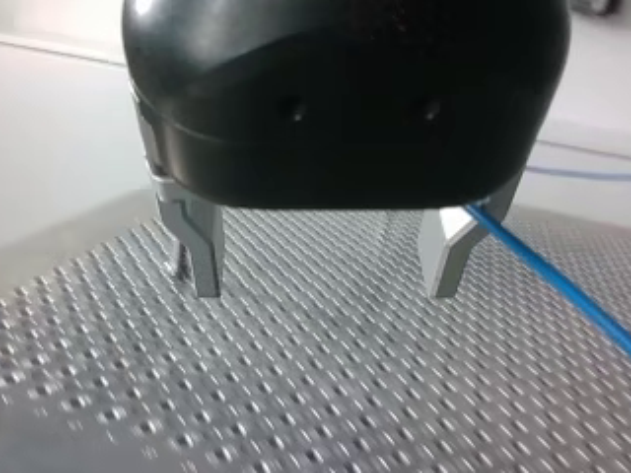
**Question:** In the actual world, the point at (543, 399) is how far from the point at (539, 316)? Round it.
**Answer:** I get 13 cm.

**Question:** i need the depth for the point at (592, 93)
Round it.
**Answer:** Around 142 cm.

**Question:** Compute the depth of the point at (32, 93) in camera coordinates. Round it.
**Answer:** It's roughly 152 cm from the lens.

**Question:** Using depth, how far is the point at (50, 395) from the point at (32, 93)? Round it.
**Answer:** My estimate is 143 cm.

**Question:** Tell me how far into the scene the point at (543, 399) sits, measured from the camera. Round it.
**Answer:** Around 38 cm.

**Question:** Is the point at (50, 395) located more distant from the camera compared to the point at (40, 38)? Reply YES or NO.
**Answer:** NO

